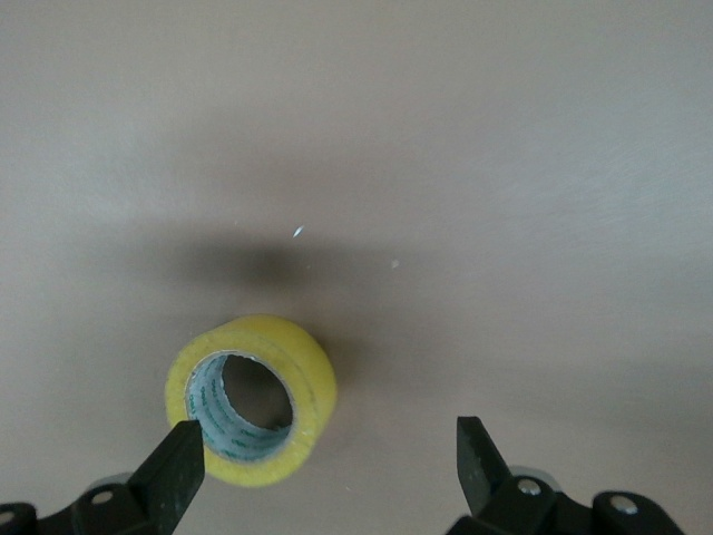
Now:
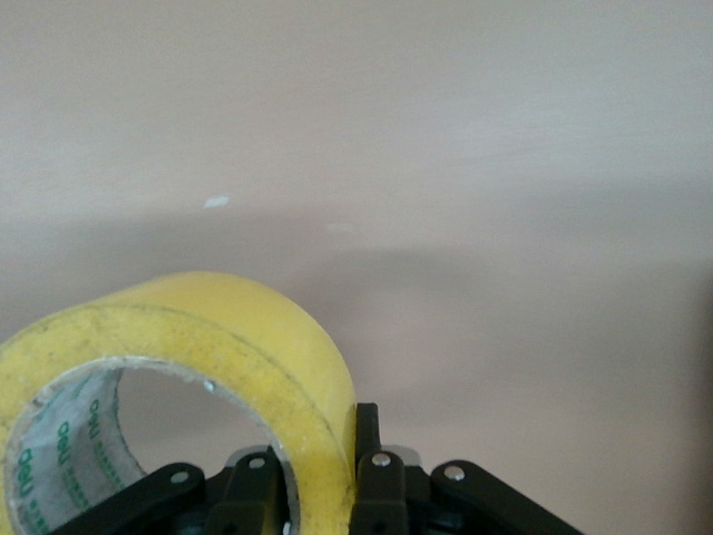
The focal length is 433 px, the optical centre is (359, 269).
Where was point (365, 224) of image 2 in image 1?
[416, 263]
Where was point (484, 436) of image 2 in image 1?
hidden
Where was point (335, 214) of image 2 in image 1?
[391, 252]
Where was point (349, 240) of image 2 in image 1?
[400, 275]
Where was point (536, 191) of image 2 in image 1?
[575, 248]
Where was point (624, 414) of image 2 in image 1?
[659, 478]
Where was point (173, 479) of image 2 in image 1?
on the gripper
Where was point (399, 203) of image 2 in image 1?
[447, 248]
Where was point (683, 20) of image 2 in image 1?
out of view
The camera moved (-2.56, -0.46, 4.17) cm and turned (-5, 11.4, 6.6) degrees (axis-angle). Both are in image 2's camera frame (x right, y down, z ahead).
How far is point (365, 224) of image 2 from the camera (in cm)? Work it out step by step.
Match in image 1: (416, 263)
Lens distortion: small
With the camera's turn undone = (416, 263) rotated by (5, -11.4, -6.6) degrees = (326, 224)
Parallax in x = 326 − 365 = -39 px
Pixels from centre = 326 − 359 = -33 px
Depth = (focal length × move right − pixels from centre × move ahead) ÷ parallax = (433 × (-2.56) − (-33) × 4.17) ÷ (-39) = (-1108.48 − (-137.61)) ÷ (-39) = -970.87 ÷ (-39) = 24.9 cm
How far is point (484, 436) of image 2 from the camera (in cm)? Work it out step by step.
Match in image 1: hidden, so can't triangulate
Estimated depth ≈ 27.8 cm
